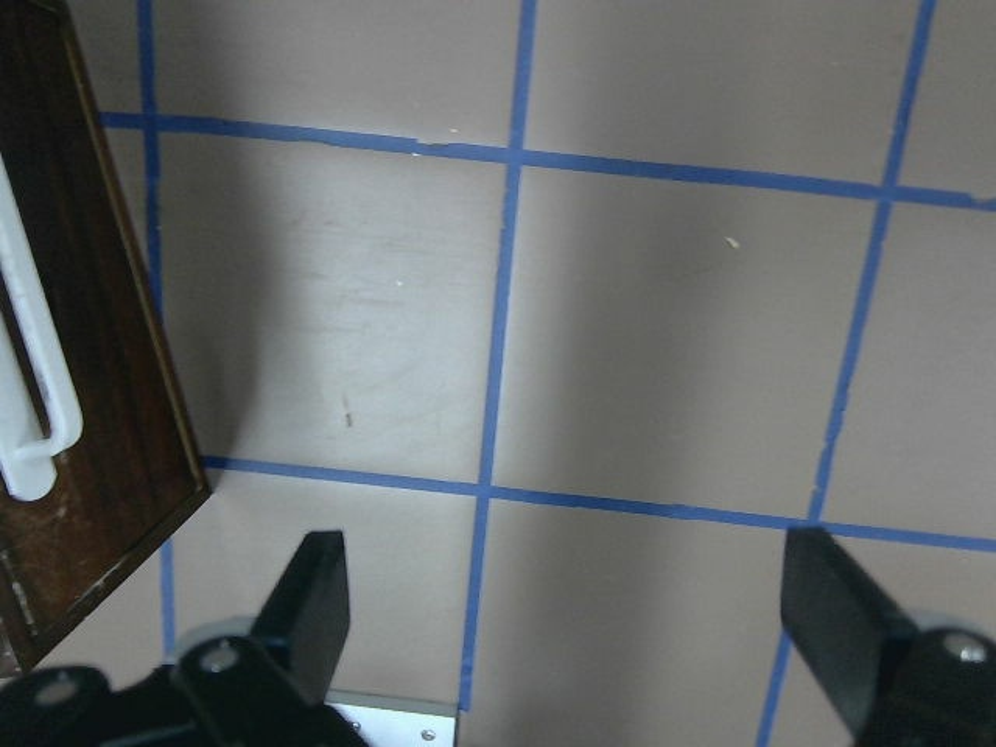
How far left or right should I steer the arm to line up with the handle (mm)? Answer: Just about 249 mm left.
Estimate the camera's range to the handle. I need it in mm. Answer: Close to 350 mm.
